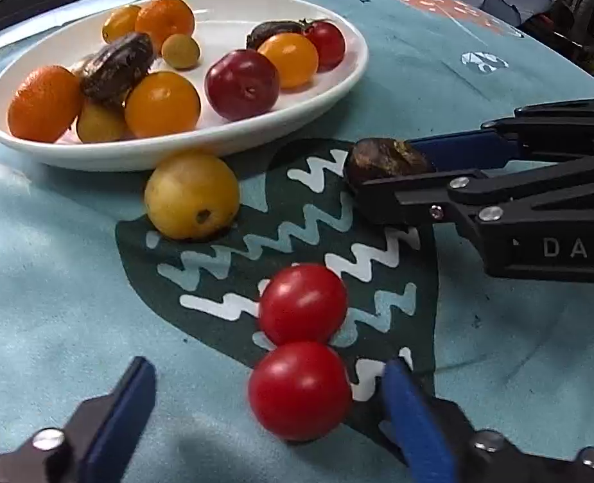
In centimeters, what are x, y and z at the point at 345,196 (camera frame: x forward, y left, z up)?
(18.7, -2.3, 2.2)

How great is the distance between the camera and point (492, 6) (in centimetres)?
83.1

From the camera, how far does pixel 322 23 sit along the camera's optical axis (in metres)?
0.230

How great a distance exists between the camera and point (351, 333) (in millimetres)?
141

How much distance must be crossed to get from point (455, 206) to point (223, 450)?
106mm

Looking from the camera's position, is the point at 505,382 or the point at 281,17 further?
the point at 281,17

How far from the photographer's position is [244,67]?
0.181m

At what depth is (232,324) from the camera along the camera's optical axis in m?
0.141

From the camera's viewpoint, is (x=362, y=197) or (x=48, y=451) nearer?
(x=48, y=451)

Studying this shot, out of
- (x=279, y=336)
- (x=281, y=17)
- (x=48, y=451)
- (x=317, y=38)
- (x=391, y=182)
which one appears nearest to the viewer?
(x=48, y=451)

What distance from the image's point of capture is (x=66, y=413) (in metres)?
0.109

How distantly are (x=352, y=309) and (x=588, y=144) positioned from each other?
12.4 centimetres

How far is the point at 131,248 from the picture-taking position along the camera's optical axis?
15.4 centimetres

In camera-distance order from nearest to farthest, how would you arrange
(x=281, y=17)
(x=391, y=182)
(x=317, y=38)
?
(x=391, y=182) → (x=317, y=38) → (x=281, y=17)

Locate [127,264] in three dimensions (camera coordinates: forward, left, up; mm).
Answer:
(153, 70, -9)

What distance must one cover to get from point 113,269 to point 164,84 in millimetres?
89

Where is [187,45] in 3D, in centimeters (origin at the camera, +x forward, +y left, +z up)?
(24.0, 7.2, 13.5)

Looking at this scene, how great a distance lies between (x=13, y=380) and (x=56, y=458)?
0.260 ft

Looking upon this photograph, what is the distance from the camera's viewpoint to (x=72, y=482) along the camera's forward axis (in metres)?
0.056

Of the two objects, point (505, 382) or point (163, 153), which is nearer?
point (505, 382)

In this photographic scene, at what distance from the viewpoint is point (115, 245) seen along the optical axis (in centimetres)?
15.7

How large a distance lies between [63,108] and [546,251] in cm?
20.3

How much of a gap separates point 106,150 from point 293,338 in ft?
0.341
